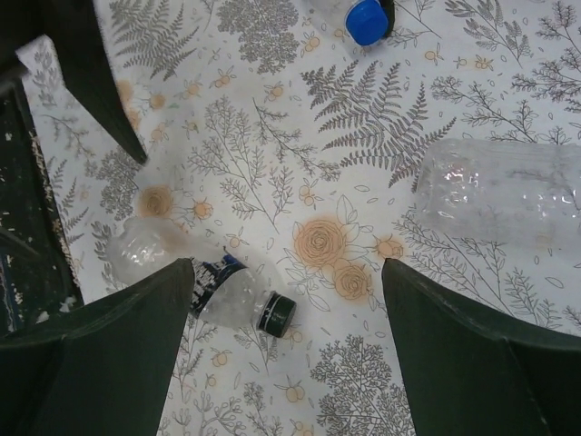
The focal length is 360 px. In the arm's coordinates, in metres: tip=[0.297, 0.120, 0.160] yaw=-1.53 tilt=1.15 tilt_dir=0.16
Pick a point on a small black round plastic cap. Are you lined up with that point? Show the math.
Small black round plastic cap: at (279, 311)
Where the gripper would land if lowered straight down: (337, 291)
Gap right in the picture: about -0.038 m
Gap up in the picture: about -0.015 m
Picture right, in the arm's axes = (cos(yaw), sin(yaw)) = (cos(-1.53), sin(-1.53)) = (0.041, -0.999)
Picture up, in the arm's axes = (-sin(yaw), cos(yaw)) = (0.999, 0.041)
Move = gap right * picture right + gap up * picture up = -0.038 * (0.041, -0.999) + (-0.015) * (0.999, 0.041) = (-0.017, 0.037) m
Goal = tip + move = (0.297, 0.120) + (-0.017, 0.037) = (0.280, 0.157) m
Distance to move = sqrt((-0.017)^2 + 0.037^2) = 0.041 m
Lined up (within 0.02 m)? 0.041 >= 0.02, so no
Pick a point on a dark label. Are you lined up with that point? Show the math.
Dark label: at (211, 274)
Where the gripper would land if lowered straight down: (337, 291)
Gap right in the picture: about -0.083 m
Gap up in the picture: about 0.009 m
Picture right, in the arm's axes = (cos(yaw), sin(yaw)) = (cos(-1.53), sin(-1.53)) = (0.041, -0.999)
Picture up, in the arm's axes = (-sin(yaw), cos(yaw)) = (0.999, 0.041)
Move = gap right * picture right + gap up * picture up = -0.083 * (0.041, -0.999) + 0.009 * (0.999, 0.041) = (0.006, 0.083) m
Goal = tip + move = (0.297, 0.120) + (0.006, 0.083) = (0.303, 0.203) m
Distance to move = sqrt(0.006^2 + 0.083^2) = 0.083 m
Lined up (within 0.02 m)? 0.083 >= 0.02, so no
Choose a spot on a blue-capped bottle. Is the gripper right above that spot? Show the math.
Blue-capped bottle: at (368, 20)
Where the gripper would land if lowered straight down: (337, 291)
Gap right in the picture: about 0.038 m
Gap up in the picture: about 0.208 m
Picture right, in the arm's axes = (cos(yaw), sin(yaw)) = (cos(-1.53), sin(-1.53)) = (0.041, -0.999)
Picture up, in the arm's axes = (-sin(yaw), cos(yaw)) = (0.999, 0.041)
Move = gap right * picture right + gap up * picture up = 0.038 * (0.041, -0.999) + 0.208 * (0.999, 0.041) = (0.209, -0.029) m
Goal = tip + move = (0.297, 0.120) + (0.209, -0.029) = (0.506, 0.091) m
Distance to move = sqrt(0.209^2 + (-0.029)^2) = 0.211 m
Lined up (within 0.02 m)? 0.211 >= 0.02, so no
